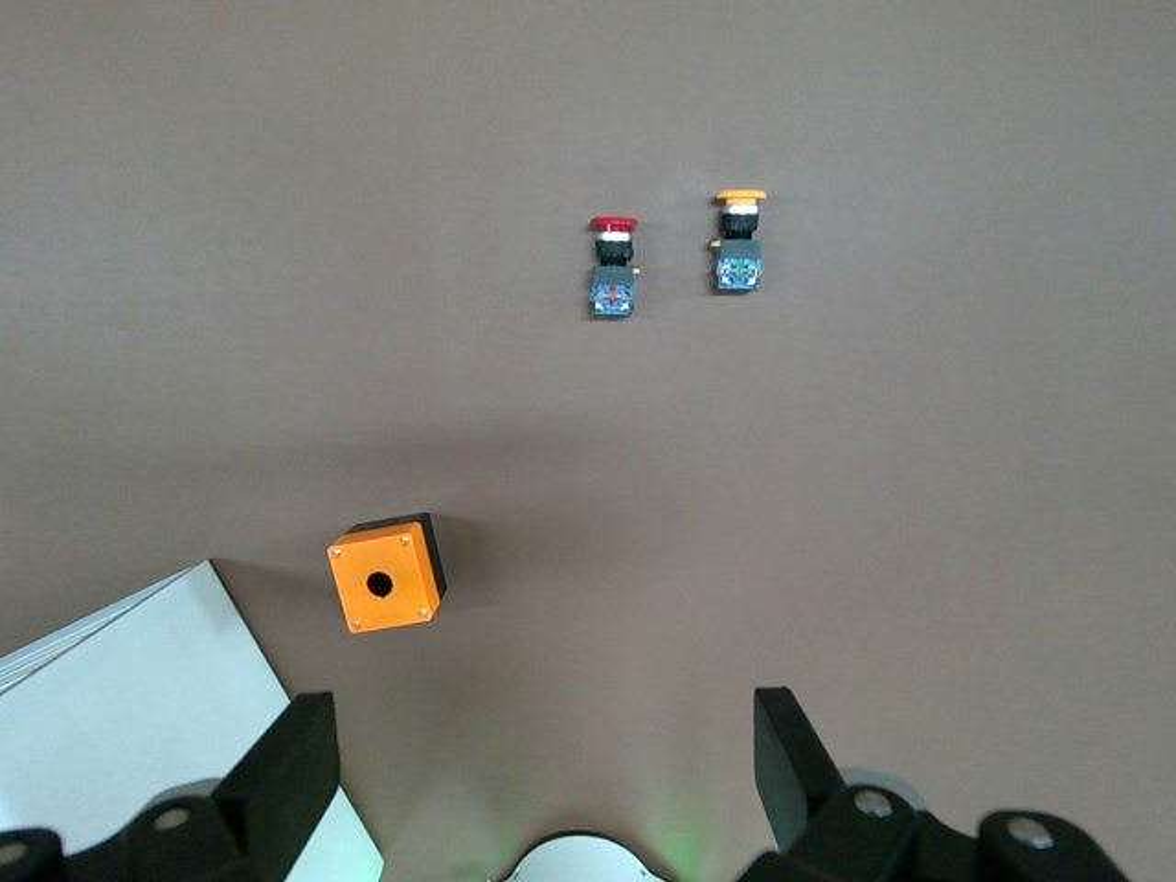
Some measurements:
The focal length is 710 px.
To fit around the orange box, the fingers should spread 8.6 centimeters.
